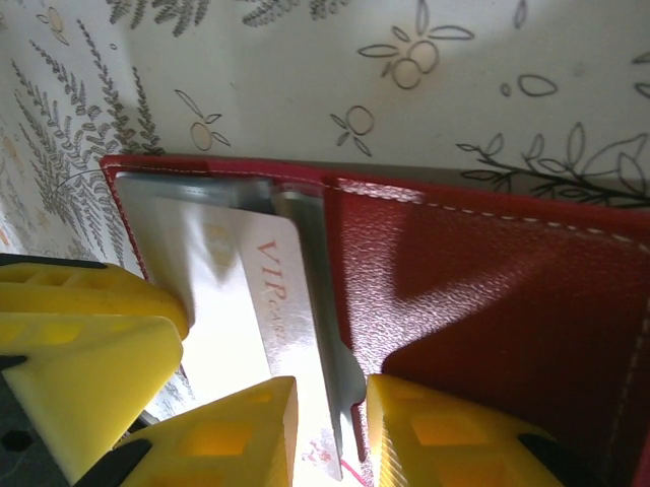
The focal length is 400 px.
[request] camera to the spot at 299,370 distance pls
Give it in cm. Answer in a sentence.
[reply] The spot at 299,370 sits 10.8 cm from the camera.
[request] Checking: how far is the spot at 235,419 from my camera right now in cm? Answer in a sentence.
[reply] From the viewpoint of this photo, the spot at 235,419 is 7.1 cm away.
[request] How far is the spot at 344,438 from where the picture was taken in cm? Answer in a sentence.
[reply] Looking through the camera, the spot at 344,438 is about 11.8 cm away.
[request] Range to the spot at 376,332 in cm? Answer in a sentence.
[reply] From the viewpoint of this photo, the spot at 376,332 is 8.8 cm away.
[request] Estimate the distance between the camera and the spot at 436,50. Give it in cm. Answer in a sentence.
[reply] Along the camera's viewing axis, the spot at 436,50 is 6.2 cm out.
